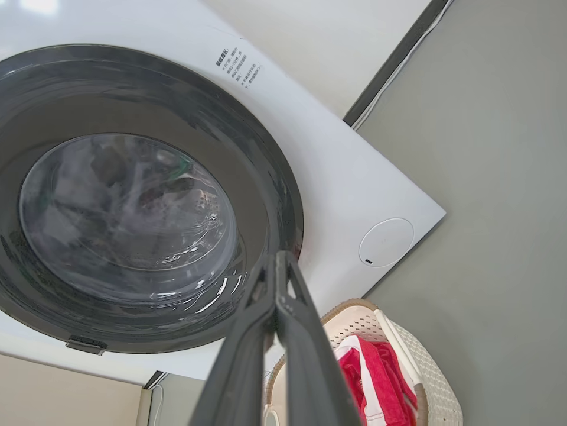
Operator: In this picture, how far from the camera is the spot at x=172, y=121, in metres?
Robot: The depth is 0.324 metres.
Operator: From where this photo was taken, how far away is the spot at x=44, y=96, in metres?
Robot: Close to 0.288 metres.
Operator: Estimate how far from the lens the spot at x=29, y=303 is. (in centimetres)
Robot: 41.6 centimetres.
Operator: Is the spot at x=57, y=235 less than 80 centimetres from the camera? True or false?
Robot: true
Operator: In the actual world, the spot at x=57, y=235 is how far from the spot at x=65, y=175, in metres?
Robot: They're about 0.104 metres apart.
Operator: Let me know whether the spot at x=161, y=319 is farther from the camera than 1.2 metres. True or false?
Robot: false
